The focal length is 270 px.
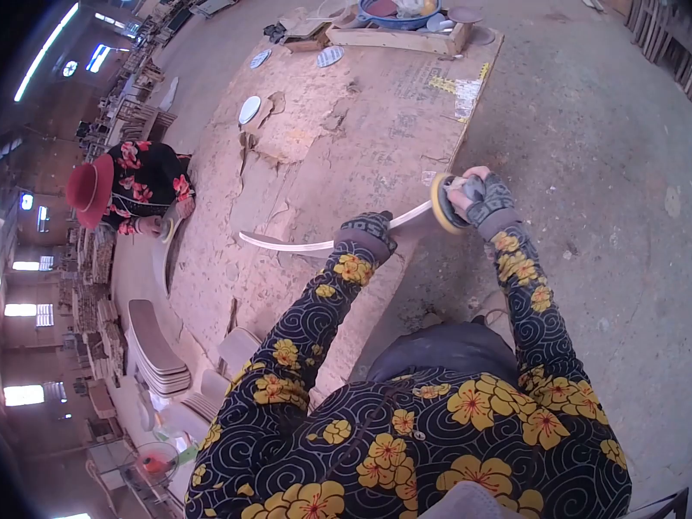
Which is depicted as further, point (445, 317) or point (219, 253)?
point (445, 317)

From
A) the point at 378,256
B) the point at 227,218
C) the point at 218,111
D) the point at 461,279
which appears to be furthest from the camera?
the point at 461,279

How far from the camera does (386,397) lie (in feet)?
0.92

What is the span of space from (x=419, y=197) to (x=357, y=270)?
0.30 metres

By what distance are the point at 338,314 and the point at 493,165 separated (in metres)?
1.28

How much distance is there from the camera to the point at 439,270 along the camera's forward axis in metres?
1.35

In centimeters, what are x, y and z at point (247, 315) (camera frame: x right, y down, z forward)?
(-33.8, 18.7, 84.9)

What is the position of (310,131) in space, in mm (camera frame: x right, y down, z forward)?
(-121, -414, 789)

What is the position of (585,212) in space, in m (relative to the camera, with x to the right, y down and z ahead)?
(1.265, -0.273, 0.970)

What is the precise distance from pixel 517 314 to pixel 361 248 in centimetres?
28.1

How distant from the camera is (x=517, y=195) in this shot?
1169 millimetres

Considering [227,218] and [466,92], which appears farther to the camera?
[227,218]

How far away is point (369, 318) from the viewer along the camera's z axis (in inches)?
26.43

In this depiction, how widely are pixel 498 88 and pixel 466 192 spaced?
4.702 ft

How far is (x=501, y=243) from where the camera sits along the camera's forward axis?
0.35 m

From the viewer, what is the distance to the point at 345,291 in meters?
0.43

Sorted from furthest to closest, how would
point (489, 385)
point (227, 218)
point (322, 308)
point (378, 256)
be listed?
1. point (227, 218)
2. point (378, 256)
3. point (322, 308)
4. point (489, 385)

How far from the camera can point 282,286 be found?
799 millimetres

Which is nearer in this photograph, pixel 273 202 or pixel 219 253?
pixel 273 202

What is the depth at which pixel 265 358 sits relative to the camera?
33.8cm

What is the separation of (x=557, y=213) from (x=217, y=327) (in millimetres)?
1692

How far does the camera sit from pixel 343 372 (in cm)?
68.8

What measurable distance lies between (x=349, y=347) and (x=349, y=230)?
0.36m
